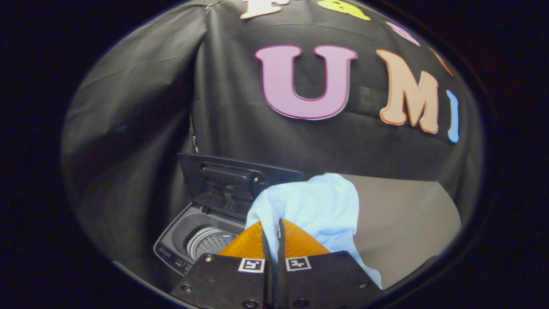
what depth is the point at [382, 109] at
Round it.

~13 inches.

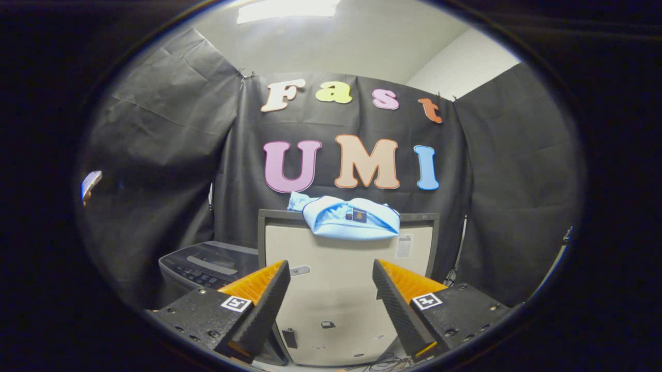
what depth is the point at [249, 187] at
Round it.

~31 inches.

